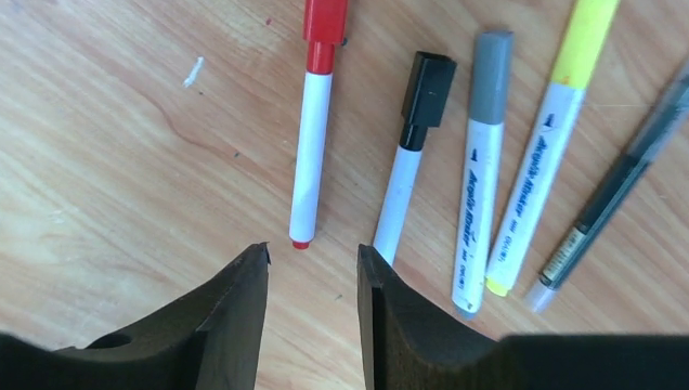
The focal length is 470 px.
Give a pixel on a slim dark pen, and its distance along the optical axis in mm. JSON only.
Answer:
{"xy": [650, 147], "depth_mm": 180}

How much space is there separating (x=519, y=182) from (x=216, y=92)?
119 mm

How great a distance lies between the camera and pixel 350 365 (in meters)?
0.232

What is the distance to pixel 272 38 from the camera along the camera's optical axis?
0.510 ft

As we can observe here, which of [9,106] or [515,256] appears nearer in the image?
[9,106]

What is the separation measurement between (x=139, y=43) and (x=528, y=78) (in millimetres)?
136

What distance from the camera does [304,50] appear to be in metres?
0.158

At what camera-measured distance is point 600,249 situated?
0.692 feet

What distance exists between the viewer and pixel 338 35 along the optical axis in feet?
0.480

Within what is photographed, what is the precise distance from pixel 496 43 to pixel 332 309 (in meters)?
0.130

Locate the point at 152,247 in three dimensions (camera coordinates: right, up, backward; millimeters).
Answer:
(-79, -22, -190)

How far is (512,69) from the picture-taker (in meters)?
0.168

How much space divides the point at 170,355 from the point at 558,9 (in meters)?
0.161

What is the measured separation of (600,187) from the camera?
0.633ft

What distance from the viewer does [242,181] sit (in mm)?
179

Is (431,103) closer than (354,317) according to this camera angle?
Yes

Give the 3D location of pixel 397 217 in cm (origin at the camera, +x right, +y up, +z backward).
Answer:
(2.0, -0.9, -18.2)
